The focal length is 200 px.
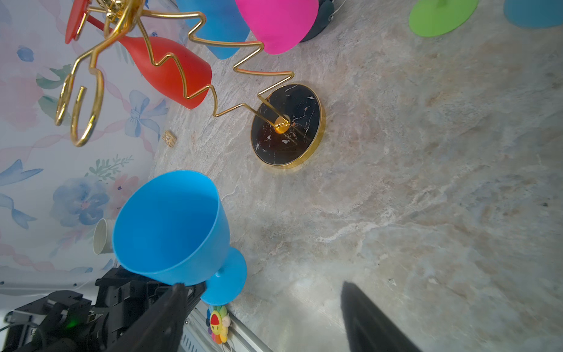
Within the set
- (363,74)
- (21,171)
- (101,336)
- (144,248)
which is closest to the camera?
(144,248)

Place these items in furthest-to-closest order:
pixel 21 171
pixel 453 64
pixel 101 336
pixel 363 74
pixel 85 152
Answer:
pixel 85 152, pixel 21 171, pixel 363 74, pixel 453 64, pixel 101 336

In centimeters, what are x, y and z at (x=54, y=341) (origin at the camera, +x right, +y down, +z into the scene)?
(-27.5, 18.8, 22.0)

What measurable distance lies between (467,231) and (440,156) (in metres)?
0.088

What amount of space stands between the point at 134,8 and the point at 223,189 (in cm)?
35.3

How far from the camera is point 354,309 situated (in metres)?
0.073

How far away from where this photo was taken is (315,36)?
41.7 cm

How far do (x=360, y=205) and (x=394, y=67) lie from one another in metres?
0.207

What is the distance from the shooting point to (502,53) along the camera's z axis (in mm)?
273

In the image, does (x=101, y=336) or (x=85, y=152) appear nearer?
(x=101, y=336)

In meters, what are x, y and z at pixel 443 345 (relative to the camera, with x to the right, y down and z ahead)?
(0.183, 0.180, 0.248)

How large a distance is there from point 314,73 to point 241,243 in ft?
1.145

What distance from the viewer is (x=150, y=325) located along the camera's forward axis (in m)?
0.069

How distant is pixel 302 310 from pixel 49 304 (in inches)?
14.47

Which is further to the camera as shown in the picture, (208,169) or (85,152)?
(85,152)

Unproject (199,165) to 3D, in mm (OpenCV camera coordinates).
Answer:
(-224, -27, 535)

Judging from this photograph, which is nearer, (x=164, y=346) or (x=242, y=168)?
(x=164, y=346)

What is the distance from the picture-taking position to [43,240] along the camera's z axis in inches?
20.18

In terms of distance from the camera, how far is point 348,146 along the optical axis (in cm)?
34.5

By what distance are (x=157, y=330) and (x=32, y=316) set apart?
354 mm

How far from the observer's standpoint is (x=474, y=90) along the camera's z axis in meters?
0.280

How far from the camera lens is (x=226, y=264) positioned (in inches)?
10.63

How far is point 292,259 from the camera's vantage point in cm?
35.6
